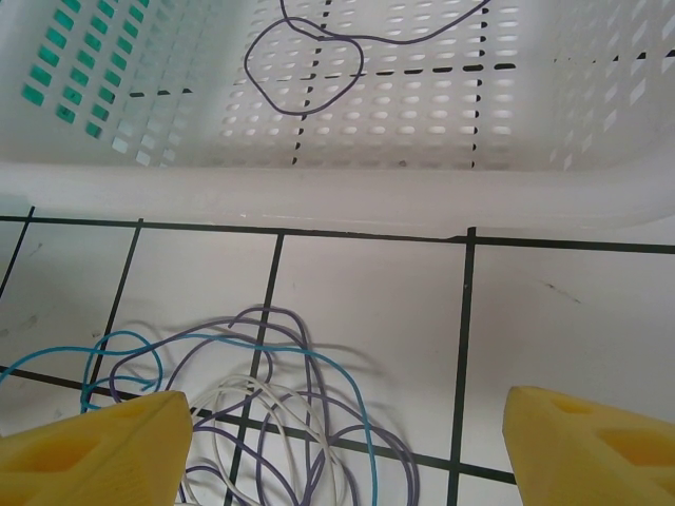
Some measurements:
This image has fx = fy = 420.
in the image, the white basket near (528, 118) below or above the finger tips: Above.
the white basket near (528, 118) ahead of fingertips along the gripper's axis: 5.7 in.
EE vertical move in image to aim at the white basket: Up.
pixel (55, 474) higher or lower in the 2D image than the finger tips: Lower.
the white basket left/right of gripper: Right.
